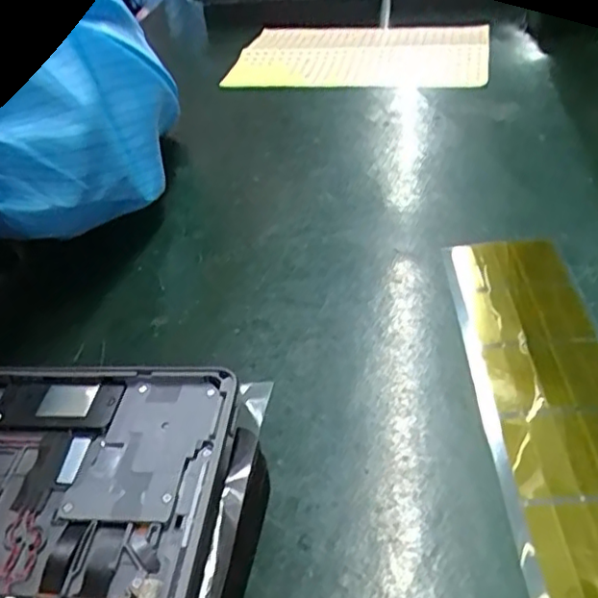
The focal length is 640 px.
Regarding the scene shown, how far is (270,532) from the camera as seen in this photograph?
187 millimetres

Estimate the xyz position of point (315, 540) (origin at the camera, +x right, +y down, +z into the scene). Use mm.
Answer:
(5, 70, 185)

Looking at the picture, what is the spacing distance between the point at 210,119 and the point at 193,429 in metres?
0.293

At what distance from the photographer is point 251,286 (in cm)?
27.8

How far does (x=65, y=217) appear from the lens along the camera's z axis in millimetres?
258

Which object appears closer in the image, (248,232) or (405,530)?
(405,530)

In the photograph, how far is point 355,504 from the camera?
0.192 meters

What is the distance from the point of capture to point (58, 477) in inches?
6.99

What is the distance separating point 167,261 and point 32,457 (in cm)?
13.1

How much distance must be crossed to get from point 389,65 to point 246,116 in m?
0.139

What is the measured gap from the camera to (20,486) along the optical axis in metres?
0.177

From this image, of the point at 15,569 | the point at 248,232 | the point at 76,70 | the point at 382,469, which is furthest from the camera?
the point at 248,232

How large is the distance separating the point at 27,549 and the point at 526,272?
0.681ft

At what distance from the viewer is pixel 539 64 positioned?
446mm

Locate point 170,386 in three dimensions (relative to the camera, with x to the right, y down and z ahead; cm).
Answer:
(-4.0, 2.7, 19.7)

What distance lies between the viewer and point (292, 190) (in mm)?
342

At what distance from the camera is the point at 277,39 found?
0.548 metres

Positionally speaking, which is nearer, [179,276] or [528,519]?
[528,519]

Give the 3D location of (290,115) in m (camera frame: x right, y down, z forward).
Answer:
(-0.005, -0.122, 0.424)

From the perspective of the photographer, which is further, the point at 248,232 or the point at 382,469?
the point at 248,232

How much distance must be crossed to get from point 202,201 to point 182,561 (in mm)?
224

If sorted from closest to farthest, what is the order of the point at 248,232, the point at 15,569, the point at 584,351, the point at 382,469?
1. the point at 15,569
2. the point at 382,469
3. the point at 584,351
4. the point at 248,232

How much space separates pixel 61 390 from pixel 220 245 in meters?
0.123
